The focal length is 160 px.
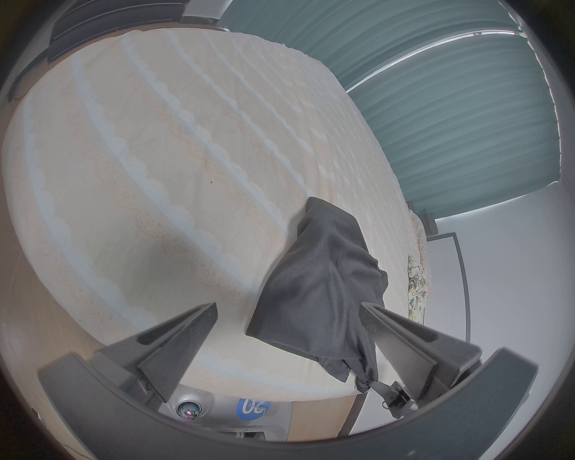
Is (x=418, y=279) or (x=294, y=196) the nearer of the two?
(x=294, y=196)

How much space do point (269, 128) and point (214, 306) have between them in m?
0.227

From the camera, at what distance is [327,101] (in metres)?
0.428

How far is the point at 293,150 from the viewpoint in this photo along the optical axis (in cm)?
22.2

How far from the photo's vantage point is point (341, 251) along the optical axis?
189 millimetres

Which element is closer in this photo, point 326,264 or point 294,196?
point 326,264

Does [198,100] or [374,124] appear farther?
[374,124]

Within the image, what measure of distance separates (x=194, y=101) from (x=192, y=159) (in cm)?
8.4

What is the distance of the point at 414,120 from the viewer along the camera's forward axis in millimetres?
956

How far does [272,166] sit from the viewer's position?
18.6 cm

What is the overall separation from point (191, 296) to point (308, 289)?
0.103 meters

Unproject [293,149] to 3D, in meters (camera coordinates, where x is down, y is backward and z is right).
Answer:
(-0.125, -0.223, 0.010)

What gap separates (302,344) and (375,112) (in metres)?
1.707

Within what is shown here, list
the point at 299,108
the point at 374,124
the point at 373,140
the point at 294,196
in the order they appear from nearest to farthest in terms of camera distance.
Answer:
the point at 294,196 < the point at 299,108 < the point at 373,140 < the point at 374,124

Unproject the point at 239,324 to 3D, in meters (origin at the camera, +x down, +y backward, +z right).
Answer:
(0.081, -0.118, -0.041)

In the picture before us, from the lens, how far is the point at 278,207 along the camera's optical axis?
0.177m

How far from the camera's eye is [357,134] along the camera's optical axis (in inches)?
22.26

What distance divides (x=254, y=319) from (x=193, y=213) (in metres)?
0.105

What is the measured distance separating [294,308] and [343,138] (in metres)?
0.474

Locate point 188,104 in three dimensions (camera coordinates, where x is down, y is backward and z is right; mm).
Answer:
(-137, -122, -107)

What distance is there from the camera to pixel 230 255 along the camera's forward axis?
128 mm

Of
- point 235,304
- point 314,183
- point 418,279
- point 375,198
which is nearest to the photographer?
point 235,304

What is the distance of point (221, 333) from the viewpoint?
107 millimetres
